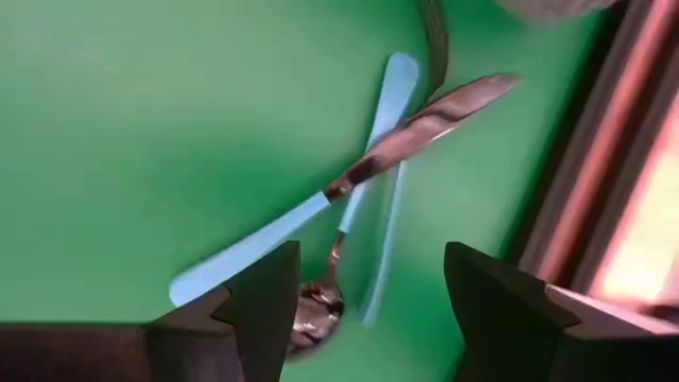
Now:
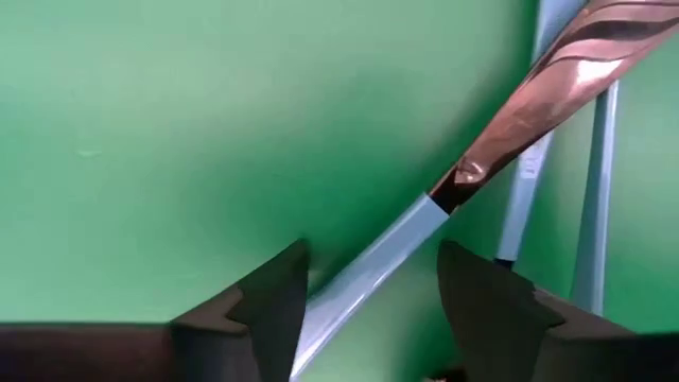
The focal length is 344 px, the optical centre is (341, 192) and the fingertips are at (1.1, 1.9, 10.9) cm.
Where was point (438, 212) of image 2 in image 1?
[324, 201]
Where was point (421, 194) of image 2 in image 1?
[316, 191]
